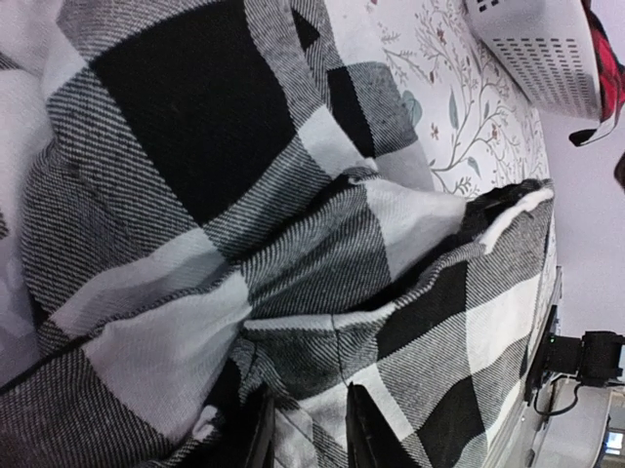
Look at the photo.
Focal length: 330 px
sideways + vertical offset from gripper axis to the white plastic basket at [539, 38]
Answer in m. 0.192 to the right, then 0.146 up
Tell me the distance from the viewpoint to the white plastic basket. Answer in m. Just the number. 0.201
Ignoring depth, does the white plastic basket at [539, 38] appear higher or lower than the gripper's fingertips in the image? higher
